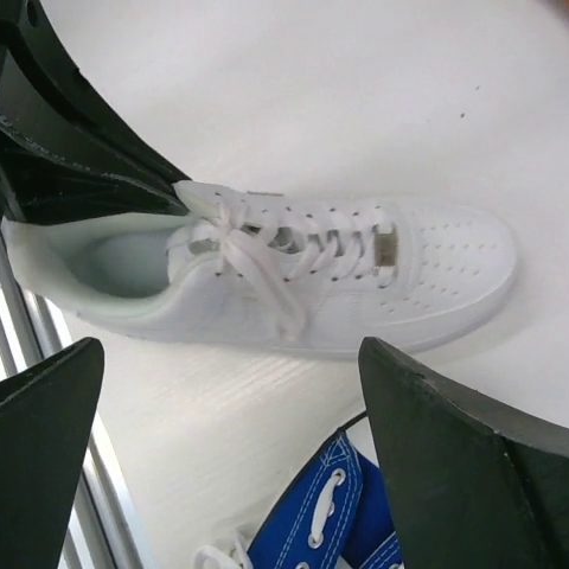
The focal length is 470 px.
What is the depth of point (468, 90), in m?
0.330
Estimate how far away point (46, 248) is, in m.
0.229
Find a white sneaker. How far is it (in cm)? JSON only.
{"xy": [261, 269], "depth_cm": 23.2}
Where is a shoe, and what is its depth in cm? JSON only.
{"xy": [330, 522], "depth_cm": 24.6}
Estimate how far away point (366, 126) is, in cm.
34.1
